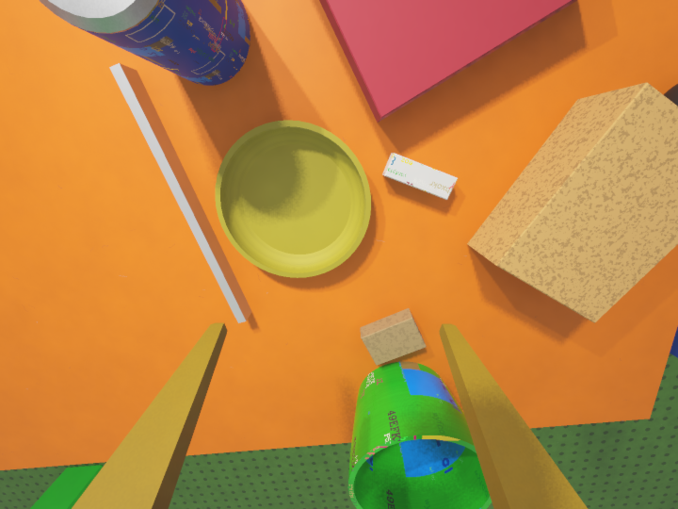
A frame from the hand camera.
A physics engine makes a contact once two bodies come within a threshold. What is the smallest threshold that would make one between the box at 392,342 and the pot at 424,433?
~16mm
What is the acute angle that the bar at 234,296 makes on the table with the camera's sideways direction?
~73°
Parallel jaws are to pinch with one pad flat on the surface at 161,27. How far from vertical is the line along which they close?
~90°
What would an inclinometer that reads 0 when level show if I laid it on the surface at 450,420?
~84°
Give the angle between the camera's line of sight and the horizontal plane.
~70°
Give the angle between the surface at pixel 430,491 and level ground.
~84°
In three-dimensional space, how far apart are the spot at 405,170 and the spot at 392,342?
~170mm
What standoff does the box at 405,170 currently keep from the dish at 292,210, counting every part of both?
~15mm
